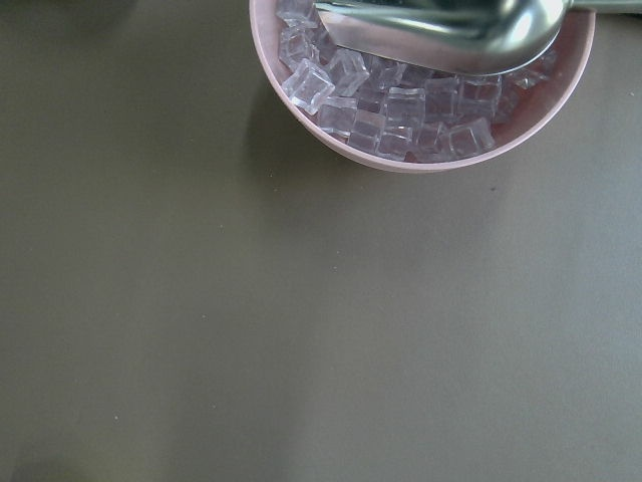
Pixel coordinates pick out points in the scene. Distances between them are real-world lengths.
1. Checking: how far is the point at (497,206) from the point at (240,84)? No need to be exact.
Around 22 cm.
2. Taking 60 cm as the threshold, is the point at (74,374) beyond it from the camera?
No
3. In this image, is the point at (538,356) over 80 cm away from the camera?
No
4. What distance is the point at (497,206) from the camera at? No need to be exact.
35 cm from the camera.
5. What's the camera's distance to the point at (240,84)? No need to be exact.
Looks like 36 cm.
6. What's the depth to the point at (206,303)? No need to be exact.
Somewhere near 34 cm.
7. Estimate how far from the lens the point at (321,225) is. No need to be exact.
Maybe 35 cm.
8. the depth at the point at (118,338)? No need to be exact.
Estimated at 34 cm.
